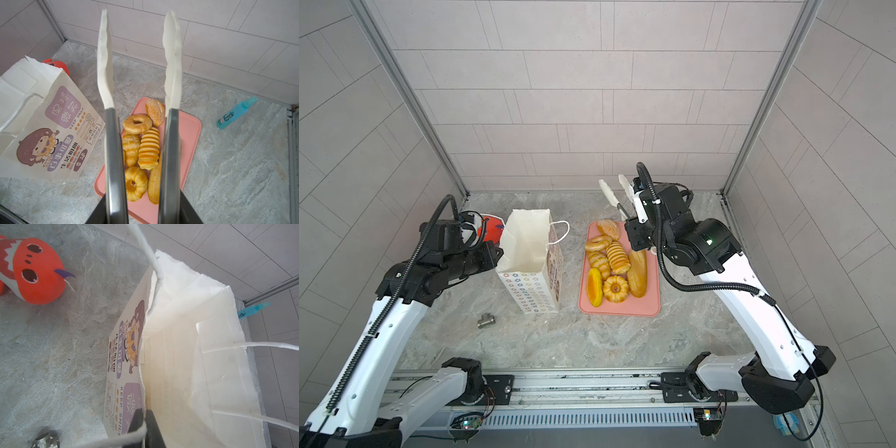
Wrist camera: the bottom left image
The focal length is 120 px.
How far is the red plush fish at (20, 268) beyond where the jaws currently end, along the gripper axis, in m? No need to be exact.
About 0.20 m.
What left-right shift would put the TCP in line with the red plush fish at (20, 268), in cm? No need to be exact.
Left: 22 cm.
